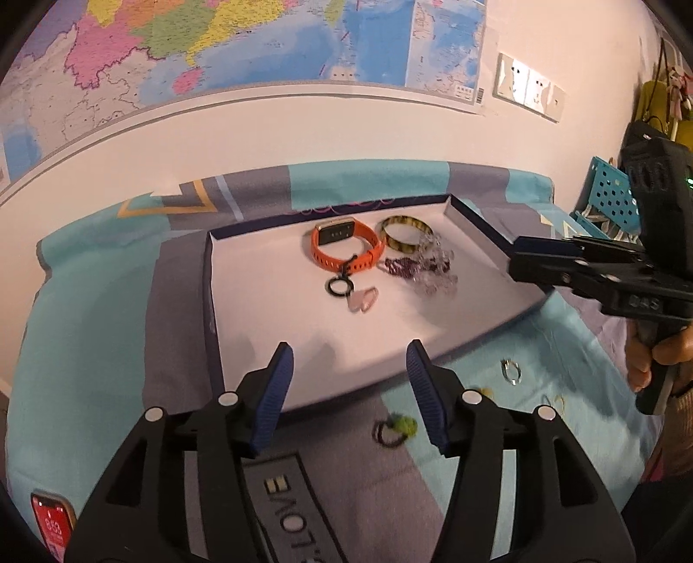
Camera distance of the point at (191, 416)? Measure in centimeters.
6.6 cm

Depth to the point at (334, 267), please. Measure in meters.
0.234 m

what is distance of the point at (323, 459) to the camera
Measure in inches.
5.1 in

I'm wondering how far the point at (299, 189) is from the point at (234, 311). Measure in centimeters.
19.2 cm

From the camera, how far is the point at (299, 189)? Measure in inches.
12.8 in

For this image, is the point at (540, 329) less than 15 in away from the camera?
Yes

